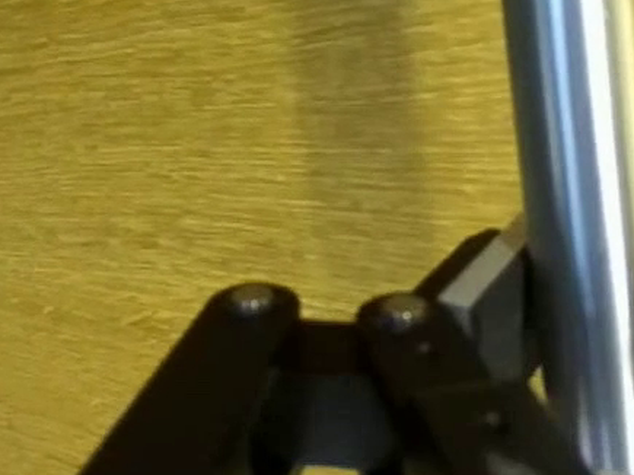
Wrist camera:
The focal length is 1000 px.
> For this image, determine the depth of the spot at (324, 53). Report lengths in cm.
Around 24.1cm.
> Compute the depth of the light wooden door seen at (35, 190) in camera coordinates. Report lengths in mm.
I'd say 370mm.
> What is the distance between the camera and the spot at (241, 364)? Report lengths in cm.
Around 11.7cm.
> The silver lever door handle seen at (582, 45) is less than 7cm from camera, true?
no
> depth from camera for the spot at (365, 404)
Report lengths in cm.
Its depth is about 12.2cm.
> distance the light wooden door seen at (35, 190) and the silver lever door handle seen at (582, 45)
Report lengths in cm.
approx 28.2cm
